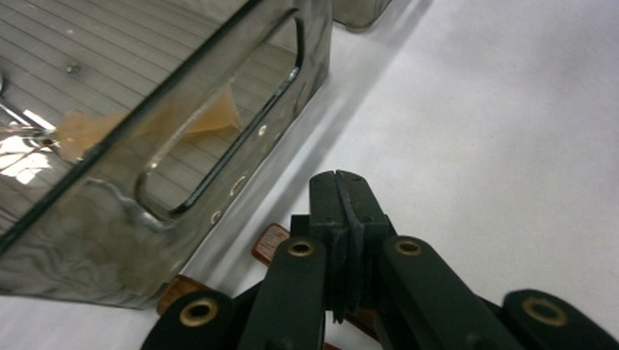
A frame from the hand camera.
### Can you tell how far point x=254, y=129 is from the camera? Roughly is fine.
126 millimetres.

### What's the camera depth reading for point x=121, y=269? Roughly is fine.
94 millimetres.

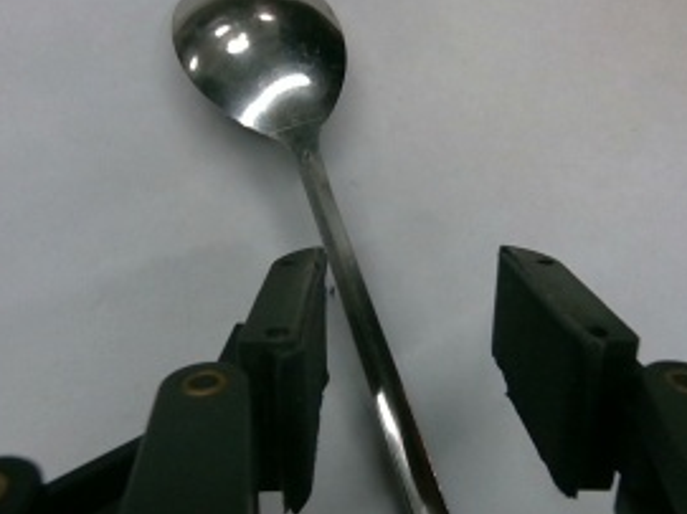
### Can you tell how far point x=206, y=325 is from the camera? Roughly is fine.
121 millimetres.

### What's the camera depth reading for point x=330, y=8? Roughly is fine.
129 millimetres.

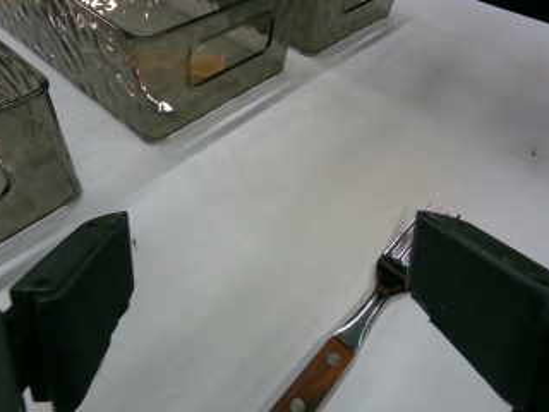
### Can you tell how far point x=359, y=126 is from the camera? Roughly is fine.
297 millimetres.

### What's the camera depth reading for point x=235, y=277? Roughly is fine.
199 millimetres.

